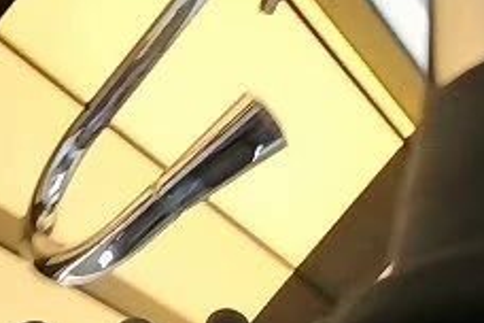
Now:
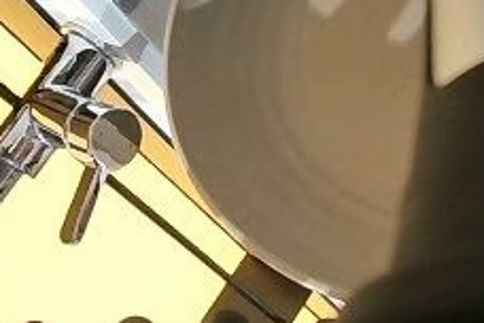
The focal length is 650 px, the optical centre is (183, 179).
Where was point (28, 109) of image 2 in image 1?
out of view
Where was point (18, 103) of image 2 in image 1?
out of view
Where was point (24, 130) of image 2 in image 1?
out of view
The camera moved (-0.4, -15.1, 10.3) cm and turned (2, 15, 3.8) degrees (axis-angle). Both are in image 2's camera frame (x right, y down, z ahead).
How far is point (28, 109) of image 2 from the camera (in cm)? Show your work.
In image 1: out of view, so can't triangulate
Depth by eye ≈ 46.1 cm
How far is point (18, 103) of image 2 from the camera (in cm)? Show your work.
In image 1: out of view, so can't triangulate
Depth by eye ≈ 48.5 cm
